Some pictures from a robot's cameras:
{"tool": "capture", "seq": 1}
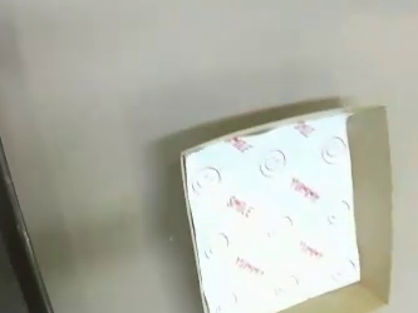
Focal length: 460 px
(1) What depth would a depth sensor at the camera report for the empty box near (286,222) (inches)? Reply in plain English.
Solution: Along the camera's viewing axis, the empty box near (286,222) is 11.3 inches out.
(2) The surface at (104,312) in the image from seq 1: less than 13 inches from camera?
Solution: yes
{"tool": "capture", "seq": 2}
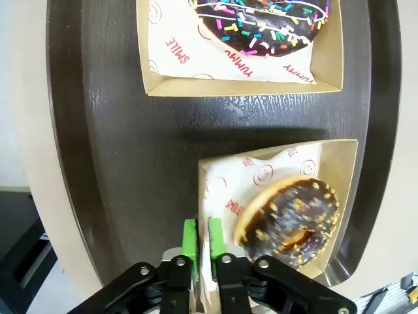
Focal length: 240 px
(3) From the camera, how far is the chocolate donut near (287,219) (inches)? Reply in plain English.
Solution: The chocolate donut near (287,219) lies at roughly 5.8 inches from the camera.
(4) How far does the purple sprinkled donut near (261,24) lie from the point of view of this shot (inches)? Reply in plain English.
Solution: The distance between the lens and the purple sprinkled donut near (261,24) is 4.6 inches.
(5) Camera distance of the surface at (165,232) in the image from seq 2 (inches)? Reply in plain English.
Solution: The surface at (165,232) in the image from seq 2 lies at roughly 8.4 inches from the camera.
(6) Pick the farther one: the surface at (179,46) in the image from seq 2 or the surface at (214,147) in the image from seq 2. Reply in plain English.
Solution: Ranking the surface at (179,46) in the image from seq 2 and the surface at (214,147) in the image from seq 2 by depth, the farther comes out as the surface at (214,147) in the image from seq 2.
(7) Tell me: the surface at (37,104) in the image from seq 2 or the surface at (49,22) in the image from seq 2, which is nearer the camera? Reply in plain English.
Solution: In the depth comparison of the surface at (37,104) in the image from seq 2 and the surface at (49,22) in the image from seq 2, the closer one is the surface at (49,22) in the image from seq 2.
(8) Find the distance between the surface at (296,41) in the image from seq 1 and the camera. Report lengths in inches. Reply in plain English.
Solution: The surface at (296,41) in the image from seq 1 lies at roughly 10.5 inches from the camera.
